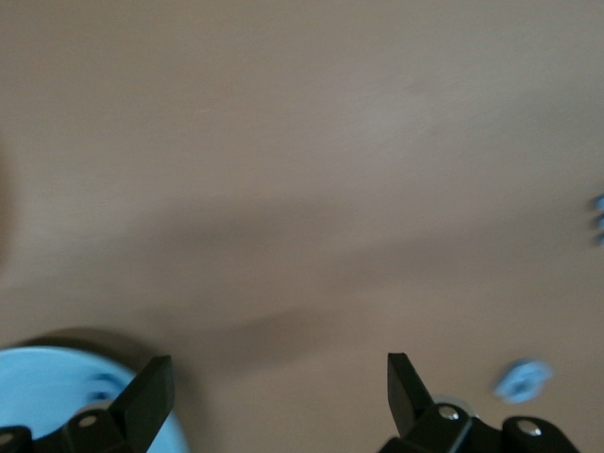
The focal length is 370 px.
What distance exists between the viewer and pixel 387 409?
0.28 meters

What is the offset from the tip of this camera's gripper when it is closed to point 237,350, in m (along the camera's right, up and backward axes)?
(-0.040, -0.033, -0.112)

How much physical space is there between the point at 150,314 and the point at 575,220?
32.1cm

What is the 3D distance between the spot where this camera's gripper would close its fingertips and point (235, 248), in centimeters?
11.7

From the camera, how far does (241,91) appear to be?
0.820 feet

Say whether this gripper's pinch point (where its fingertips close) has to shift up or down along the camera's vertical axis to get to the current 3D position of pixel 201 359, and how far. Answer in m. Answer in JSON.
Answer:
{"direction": "down", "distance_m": 0.040}

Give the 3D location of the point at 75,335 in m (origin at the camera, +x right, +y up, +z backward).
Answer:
(-0.172, -0.081, -0.273)

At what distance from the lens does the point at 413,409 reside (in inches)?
4.43

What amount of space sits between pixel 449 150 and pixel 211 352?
0.751 ft

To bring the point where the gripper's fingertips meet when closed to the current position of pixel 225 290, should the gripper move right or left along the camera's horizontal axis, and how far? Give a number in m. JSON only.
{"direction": "left", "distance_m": 0.047}

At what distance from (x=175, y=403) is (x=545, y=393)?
0.29 m

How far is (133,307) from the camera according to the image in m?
0.27

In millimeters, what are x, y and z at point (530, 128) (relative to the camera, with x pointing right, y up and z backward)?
(160, 70, -255)

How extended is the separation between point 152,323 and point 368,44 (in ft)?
0.83

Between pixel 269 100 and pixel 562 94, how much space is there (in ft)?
0.67

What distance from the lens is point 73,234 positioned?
10.33 inches

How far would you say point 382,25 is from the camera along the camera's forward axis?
24.6 centimetres

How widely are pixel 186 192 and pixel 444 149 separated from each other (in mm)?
186

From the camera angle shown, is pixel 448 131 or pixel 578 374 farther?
pixel 578 374

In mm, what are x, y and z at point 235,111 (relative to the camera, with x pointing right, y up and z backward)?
(-47, 80, -252)

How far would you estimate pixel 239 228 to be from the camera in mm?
263

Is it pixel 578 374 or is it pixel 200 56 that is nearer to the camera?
pixel 200 56

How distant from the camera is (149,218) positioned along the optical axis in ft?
0.86

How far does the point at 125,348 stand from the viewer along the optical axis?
0.28 meters

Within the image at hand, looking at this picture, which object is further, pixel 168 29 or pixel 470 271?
pixel 470 271
